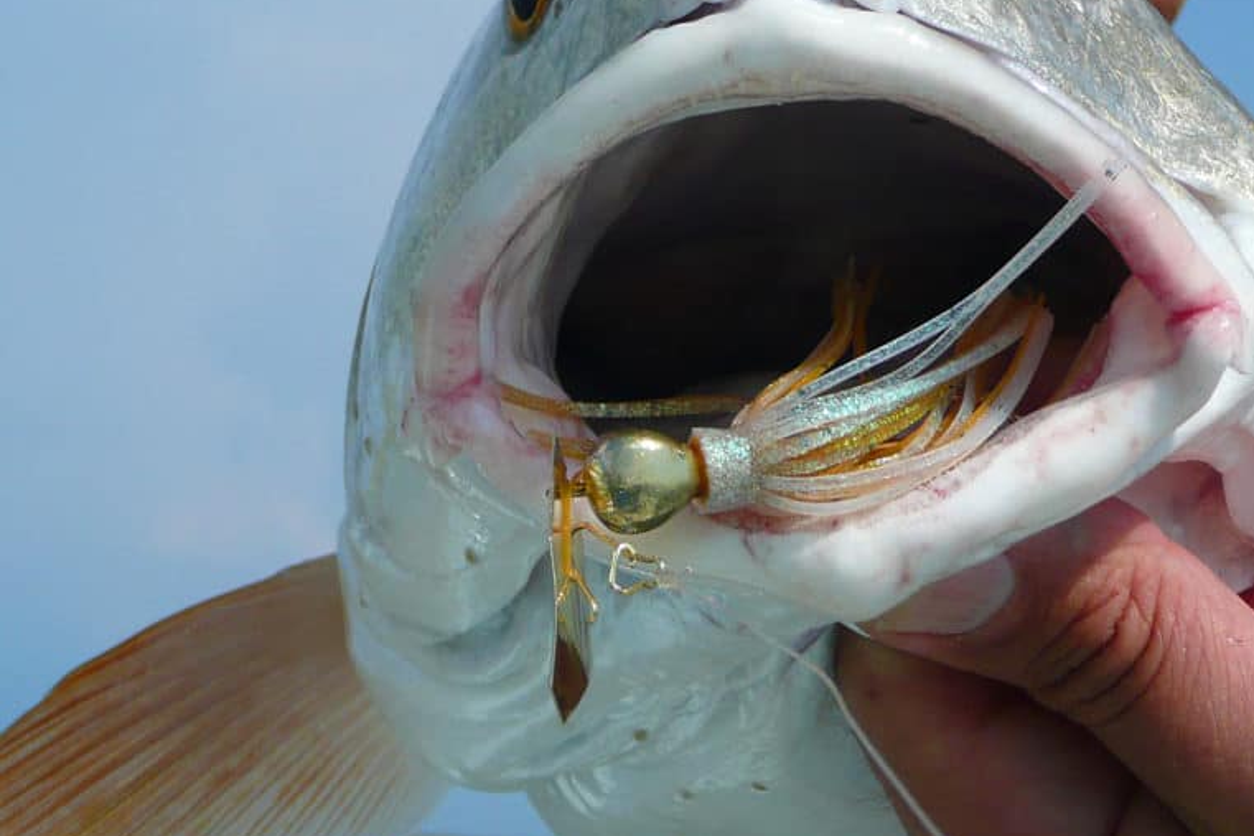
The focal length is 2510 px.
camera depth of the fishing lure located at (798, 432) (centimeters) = 31.9
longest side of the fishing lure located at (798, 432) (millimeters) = 88
